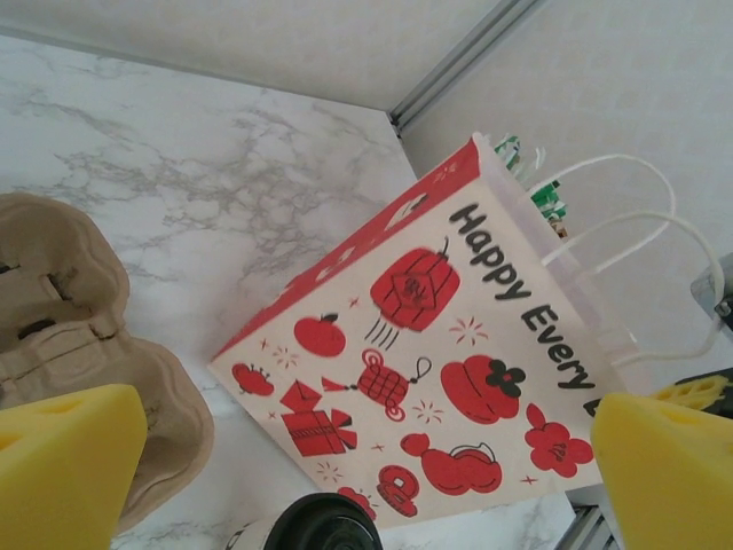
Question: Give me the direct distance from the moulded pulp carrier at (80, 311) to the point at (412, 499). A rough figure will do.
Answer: Estimated: 29 centimetres.

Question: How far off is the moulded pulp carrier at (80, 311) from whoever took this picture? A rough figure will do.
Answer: Approximately 31 centimetres.

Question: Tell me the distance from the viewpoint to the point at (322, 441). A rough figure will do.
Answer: Approximately 37 centimetres.

